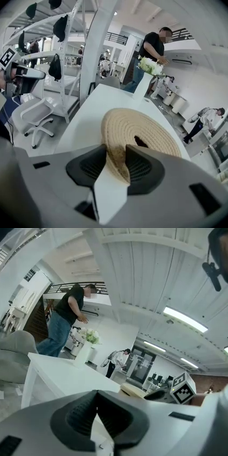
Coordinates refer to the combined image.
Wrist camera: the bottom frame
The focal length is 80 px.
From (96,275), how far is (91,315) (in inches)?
85.50

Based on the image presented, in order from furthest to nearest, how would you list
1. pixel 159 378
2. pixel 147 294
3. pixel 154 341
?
pixel 154 341 > pixel 159 378 > pixel 147 294

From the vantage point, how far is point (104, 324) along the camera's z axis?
3942 mm

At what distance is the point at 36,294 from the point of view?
1.691 metres

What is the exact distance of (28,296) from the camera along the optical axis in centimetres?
173.9

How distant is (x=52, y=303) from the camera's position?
11.931ft

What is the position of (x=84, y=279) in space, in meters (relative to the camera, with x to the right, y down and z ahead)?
(-1.522, -3.764, 3.976)

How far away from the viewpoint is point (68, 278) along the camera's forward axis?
4.272m

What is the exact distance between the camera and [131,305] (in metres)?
2.708

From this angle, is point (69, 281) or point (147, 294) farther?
point (69, 281)

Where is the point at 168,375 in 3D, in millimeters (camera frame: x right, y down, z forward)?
(3149, 1753, 4112)

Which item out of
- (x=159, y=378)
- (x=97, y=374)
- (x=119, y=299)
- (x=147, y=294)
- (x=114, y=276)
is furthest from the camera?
(x=159, y=378)

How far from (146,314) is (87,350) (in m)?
2.491

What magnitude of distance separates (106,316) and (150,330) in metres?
2.151

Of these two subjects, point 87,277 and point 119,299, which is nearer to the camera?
point 119,299

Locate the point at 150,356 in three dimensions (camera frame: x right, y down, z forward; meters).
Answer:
(2.085, 0.752, 4.547)

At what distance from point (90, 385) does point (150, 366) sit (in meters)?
4.680

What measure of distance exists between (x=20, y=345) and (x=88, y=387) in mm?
927

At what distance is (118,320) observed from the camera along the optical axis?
375.3 cm

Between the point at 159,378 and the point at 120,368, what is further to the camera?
the point at 159,378

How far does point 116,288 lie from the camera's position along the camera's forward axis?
212.1cm

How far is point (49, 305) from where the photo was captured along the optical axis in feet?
11.776

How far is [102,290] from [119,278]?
1.826 meters
